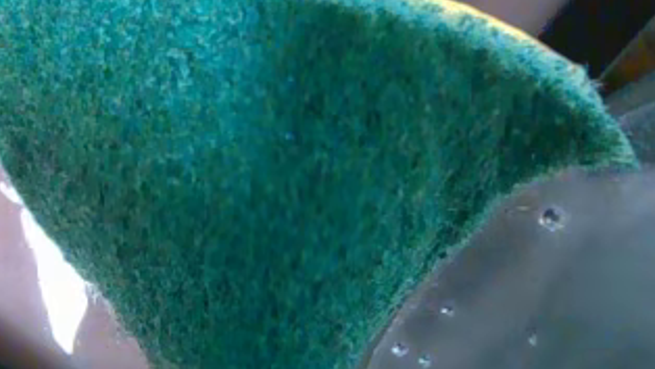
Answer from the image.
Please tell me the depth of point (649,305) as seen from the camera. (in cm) It's 25.6 cm away.
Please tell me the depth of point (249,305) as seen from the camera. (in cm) It's 6.6 cm away.
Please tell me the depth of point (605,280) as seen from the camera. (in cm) It's 25.1 cm away.
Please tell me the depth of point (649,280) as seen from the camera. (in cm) It's 25.4 cm away.
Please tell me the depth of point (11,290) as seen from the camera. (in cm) It's 22.5 cm away.
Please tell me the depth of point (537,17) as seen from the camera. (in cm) It's 22.4 cm away.
